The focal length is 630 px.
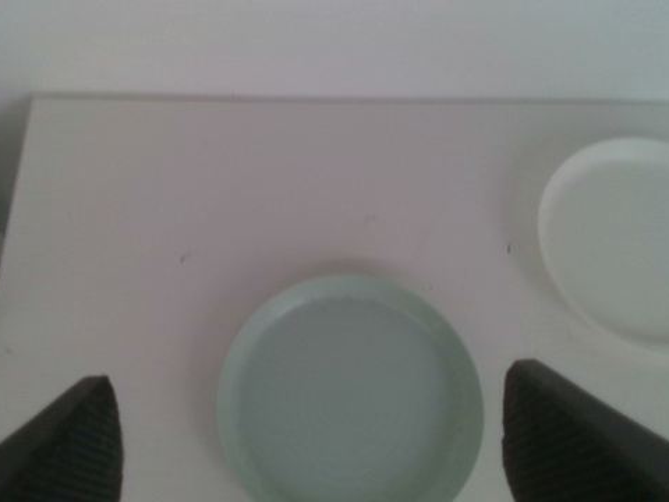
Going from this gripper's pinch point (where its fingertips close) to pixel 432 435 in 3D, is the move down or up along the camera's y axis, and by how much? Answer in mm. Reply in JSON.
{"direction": "down", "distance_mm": 101}

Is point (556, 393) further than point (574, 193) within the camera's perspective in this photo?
No

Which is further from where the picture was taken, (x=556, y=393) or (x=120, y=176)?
(x=120, y=176)

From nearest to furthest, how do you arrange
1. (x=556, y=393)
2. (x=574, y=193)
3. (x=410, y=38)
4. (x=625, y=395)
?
(x=556, y=393) → (x=625, y=395) → (x=410, y=38) → (x=574, y=193)

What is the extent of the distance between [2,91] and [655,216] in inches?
22.30

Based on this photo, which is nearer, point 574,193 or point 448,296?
point 448,296

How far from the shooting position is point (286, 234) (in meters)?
0.507

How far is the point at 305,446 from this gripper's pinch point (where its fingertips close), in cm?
34.1

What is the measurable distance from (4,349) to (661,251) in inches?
20.26

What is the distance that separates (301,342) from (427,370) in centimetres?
9.5

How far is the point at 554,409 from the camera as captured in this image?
0.099m

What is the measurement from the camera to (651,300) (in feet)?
1.648

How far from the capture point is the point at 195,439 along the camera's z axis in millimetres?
440

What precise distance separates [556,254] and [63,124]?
429 mm

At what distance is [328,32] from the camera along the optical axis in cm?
49.0

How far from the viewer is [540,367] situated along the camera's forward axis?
111 mm

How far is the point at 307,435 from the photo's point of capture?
1.459ft

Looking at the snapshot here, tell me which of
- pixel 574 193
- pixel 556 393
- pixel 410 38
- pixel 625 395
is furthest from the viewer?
pixel 574 193

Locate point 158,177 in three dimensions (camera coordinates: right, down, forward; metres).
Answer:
(-0.148, -0.062, 0.524)

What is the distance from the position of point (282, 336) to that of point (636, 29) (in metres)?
0.360

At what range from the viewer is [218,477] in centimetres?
43.1

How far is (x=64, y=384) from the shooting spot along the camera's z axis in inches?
17.75

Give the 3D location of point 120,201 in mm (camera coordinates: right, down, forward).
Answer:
(-176, -41, 513)

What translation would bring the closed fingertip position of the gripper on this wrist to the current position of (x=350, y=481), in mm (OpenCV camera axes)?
(13, 129, 315)

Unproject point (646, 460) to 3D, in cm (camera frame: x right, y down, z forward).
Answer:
(3.9, 2.6, 8.1)

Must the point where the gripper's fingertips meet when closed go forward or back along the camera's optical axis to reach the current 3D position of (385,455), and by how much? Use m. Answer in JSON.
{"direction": "forward", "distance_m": 0.323}

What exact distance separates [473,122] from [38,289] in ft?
1.273
